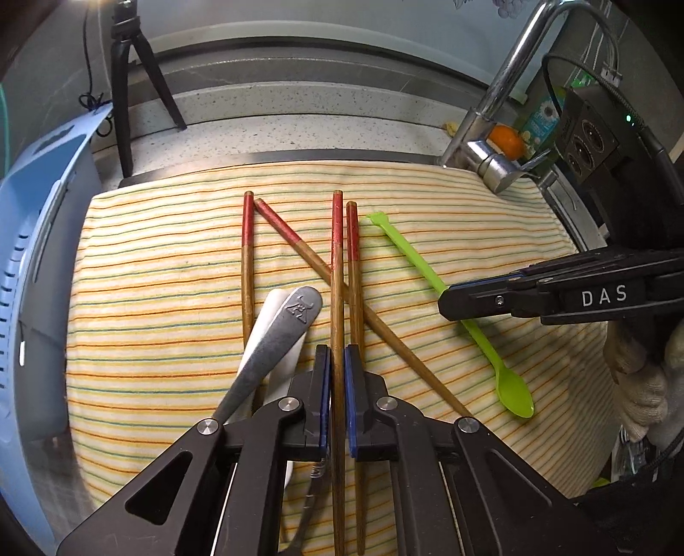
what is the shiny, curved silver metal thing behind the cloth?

it's a kitchen faucet.

Let me know the depth of pixel <460, 323>.

16.2 centimetres

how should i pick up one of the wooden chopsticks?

grip it gently around the middle

From where this photo was taken, how far away is the striped cloth at <171, 265>?

14.2 centimetres

camera to the green spoon at <431, 282> distance pls

15.8 centimetres

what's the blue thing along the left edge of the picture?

it's a blue plastic basket or rack with slots in its side.

